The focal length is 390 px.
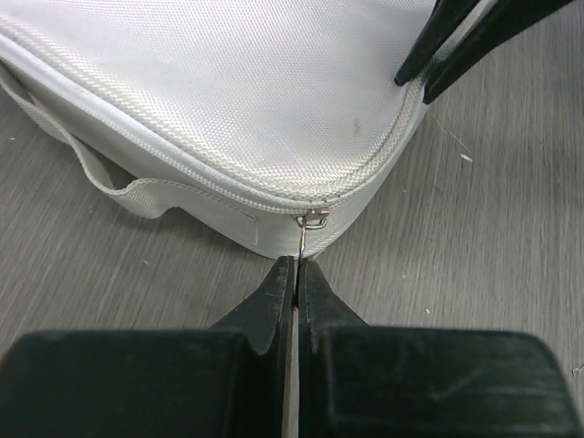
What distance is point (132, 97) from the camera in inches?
5.65

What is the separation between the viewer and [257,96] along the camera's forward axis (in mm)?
153

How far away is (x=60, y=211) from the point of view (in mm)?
225

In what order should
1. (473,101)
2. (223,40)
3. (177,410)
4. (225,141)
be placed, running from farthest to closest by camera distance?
(473,101), (223,40), (225,141), (177,410)

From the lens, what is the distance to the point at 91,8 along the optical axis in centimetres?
16.4

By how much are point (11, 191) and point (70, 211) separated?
1.48 inches

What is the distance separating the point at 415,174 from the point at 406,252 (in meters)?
0.055

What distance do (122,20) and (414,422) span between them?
0.613 ft

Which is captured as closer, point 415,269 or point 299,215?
point 299,215

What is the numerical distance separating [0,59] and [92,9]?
42mm

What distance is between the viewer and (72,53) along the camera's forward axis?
15.0 cm

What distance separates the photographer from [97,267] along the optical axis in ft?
0.703

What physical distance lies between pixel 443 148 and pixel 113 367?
266 millimetres

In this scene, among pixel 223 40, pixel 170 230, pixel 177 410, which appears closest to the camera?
pixel 177 410

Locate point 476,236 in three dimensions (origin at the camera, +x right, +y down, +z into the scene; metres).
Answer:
(0.115, 0.011, 0.239)

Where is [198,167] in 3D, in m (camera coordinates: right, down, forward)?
(-0.033, -0.018, 0.139)

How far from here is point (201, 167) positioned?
13.9 cm

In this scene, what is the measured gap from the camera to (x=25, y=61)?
15.1cm

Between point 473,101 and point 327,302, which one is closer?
point 327,302

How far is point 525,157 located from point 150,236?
25.3 centimetres

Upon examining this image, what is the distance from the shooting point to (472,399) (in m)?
0.031

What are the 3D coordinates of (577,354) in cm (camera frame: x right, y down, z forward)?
(16.3, 7.8, 21.5)

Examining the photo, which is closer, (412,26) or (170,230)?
(412,26)
